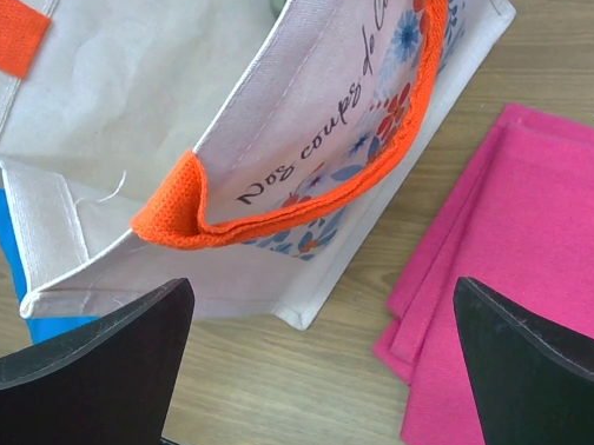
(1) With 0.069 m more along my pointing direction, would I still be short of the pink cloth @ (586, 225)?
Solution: yes
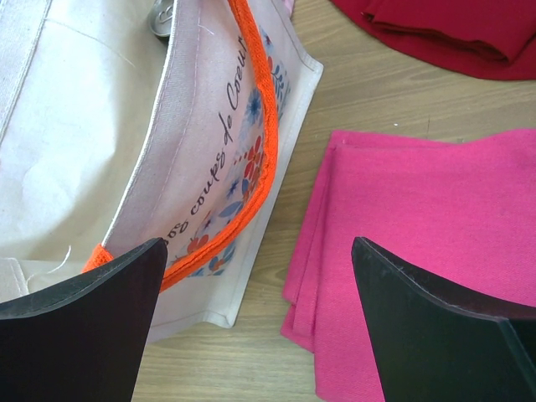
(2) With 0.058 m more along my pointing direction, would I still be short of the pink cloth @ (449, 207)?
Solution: yes
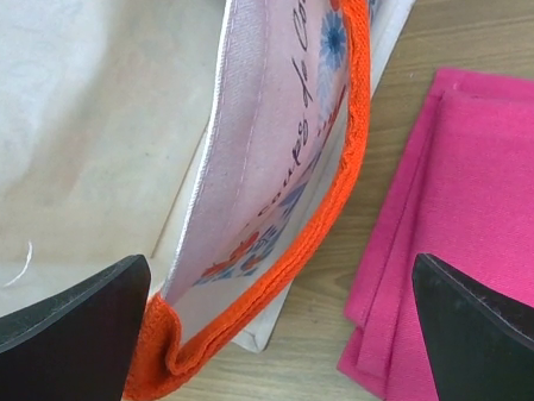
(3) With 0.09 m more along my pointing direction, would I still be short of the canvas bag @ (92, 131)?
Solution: yes
